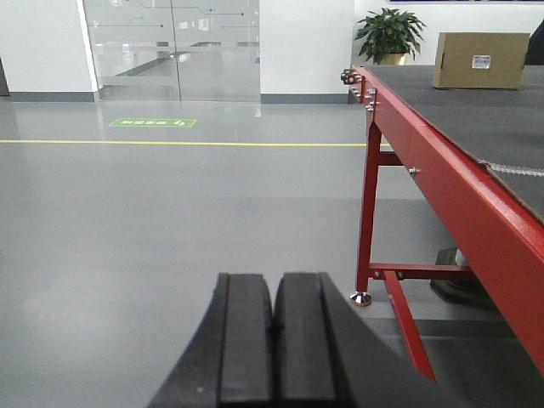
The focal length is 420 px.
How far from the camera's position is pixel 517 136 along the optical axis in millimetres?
766

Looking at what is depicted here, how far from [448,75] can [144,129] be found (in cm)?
289.6

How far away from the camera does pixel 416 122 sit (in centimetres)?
85.2

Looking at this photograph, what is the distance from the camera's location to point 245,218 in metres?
2.070

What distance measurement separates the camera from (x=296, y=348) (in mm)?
93

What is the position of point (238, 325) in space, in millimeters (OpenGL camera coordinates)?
(-7, -31, -97)

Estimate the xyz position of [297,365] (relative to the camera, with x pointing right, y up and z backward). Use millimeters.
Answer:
(6, -37, -89)

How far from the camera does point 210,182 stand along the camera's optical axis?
8.205 ft

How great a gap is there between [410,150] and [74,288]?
132.8cm

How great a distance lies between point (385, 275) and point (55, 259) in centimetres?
131.6

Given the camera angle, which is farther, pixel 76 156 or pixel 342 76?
pixel 76 156

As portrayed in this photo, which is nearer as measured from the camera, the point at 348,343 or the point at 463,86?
the point at 348,343

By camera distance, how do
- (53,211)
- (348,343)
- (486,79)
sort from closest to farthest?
1. (348,343)
2. (486,79)
3. (53,211)

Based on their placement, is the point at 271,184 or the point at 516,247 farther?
the point at 271,184

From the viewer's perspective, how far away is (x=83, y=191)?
2.390 metres

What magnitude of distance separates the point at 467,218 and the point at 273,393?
54.0 cm

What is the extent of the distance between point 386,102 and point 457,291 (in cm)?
86.1

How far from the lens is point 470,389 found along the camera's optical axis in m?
1.181

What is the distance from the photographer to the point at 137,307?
1.477 meters

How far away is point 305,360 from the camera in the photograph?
0.295 feet

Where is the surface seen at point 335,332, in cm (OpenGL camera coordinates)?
(1.4, -3.1, -9.3)

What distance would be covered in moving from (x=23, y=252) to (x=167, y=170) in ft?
3.373

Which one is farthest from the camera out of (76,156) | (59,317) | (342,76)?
(76,156)
